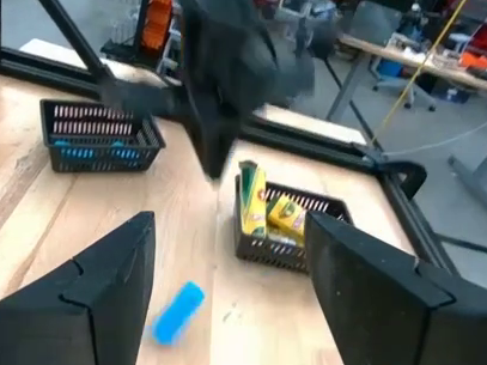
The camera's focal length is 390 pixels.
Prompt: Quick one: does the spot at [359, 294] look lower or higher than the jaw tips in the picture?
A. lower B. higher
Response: A

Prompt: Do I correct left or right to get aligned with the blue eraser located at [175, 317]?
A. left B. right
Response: A

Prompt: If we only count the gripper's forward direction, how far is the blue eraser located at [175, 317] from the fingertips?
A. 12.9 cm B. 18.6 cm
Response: B

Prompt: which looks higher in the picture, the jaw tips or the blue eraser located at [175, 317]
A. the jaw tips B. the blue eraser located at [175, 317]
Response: A

